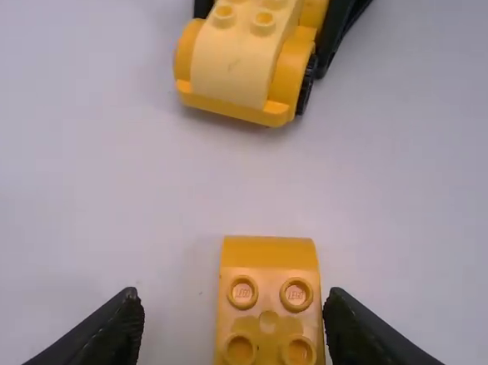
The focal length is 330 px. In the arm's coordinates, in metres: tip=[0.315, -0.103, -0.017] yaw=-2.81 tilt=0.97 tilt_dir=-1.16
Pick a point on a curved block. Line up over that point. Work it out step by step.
Curved block: at (268, 321)
Spot straight below the gripper: (231, 307)
Error right in the picture ≈ 0.011 m
Error up in the picture ≈ -0.004 m
Picture right, in the arm's axes = (cos(yaw), sin(yaw)) = (cos(-2.81), sin(-2.81)) = (-0.946, -0.326)
Picture up, in the arm's axes = (-sin(yaw), cos(yaw)) = (0.326, -0.946)
Move = error right · picture right + error up · picture up = 0.011 · (-0.946, -0.326) + (-0.004) · (0.326, -0.946) = (-0.012, 0.000) m
New position = tip + move = (0.315, -0.103) + (-0.012, 0.000) = (0.303, -0.103) m
Length of the move = √((-0.012)² + 0.000²) = 0.012 m
Already lined up (within 0.02 m)? 0.012 < 0.02, so yes
